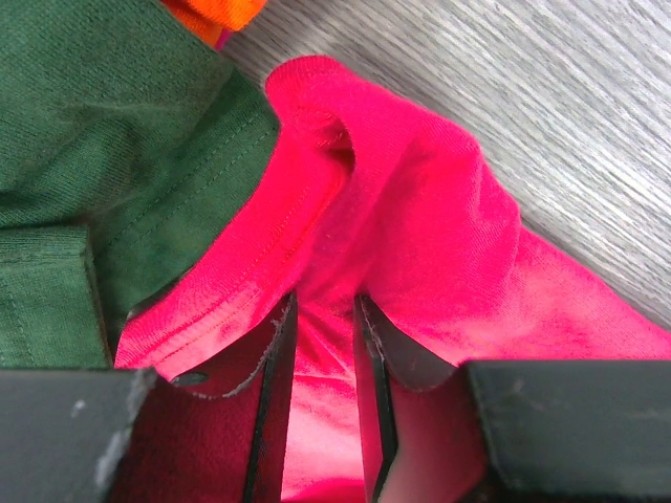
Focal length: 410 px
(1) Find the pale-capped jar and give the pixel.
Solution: No pale-capped jar in view, so I can't say.
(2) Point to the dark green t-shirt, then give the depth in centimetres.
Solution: (x=105, y=158), 10.0 cm
